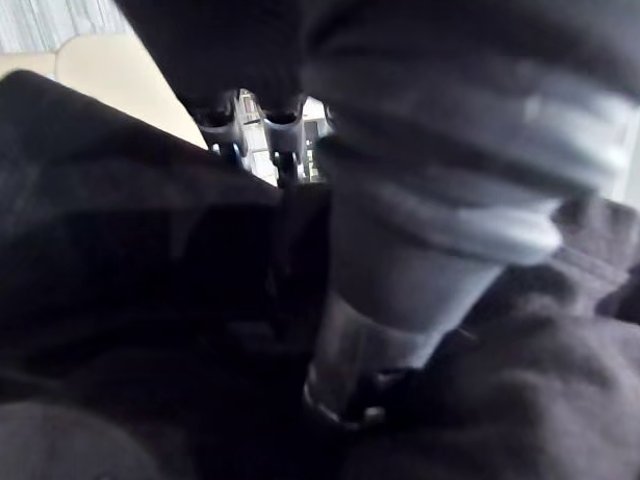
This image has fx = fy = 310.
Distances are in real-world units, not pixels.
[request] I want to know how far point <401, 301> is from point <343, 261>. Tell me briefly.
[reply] 0.6 in
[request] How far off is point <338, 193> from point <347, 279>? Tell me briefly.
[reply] Roughly 0.8 in.
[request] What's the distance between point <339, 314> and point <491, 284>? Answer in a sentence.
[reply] I get 2.3 in.
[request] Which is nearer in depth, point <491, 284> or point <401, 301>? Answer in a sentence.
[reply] Point <401, 301> is in front.
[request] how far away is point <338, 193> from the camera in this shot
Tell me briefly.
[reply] Estimated at 2.4 in.
